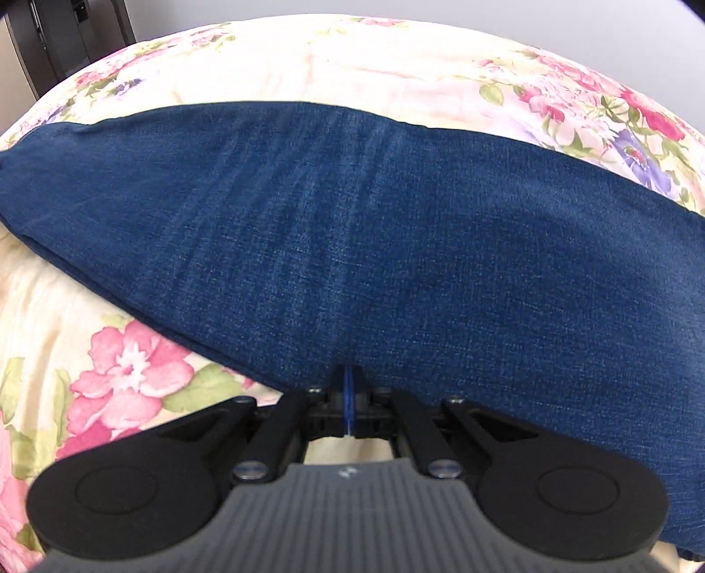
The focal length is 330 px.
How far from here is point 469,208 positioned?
0.180 meters

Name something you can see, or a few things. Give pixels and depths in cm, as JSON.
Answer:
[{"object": "pants", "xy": [375, 229], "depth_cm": 17.7}, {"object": "floral bedspread", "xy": [118, 366], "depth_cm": 14.9}]

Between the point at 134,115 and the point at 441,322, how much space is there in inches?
14.73

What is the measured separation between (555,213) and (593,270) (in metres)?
0.045

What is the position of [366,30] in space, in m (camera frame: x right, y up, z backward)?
(0.025, 0.391, -0.368)

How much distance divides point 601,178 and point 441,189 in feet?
0.460

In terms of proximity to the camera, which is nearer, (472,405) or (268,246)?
(472,405)

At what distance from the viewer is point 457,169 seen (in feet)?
0.657

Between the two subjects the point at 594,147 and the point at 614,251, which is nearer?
the point at 614,251

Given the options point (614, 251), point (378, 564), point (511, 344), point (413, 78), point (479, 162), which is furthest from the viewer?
point (413, 78)

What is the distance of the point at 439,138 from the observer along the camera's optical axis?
0.217m

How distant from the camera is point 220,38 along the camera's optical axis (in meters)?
0.404

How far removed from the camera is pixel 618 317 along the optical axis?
0.133 meters

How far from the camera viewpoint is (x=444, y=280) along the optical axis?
0.514 ft

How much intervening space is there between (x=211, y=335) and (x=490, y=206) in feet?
0.566

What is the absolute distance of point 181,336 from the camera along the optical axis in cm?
15.8

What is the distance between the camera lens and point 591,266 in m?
0.152

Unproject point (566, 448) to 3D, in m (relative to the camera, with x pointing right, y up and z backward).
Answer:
(0.048, -0.034, -0.055)
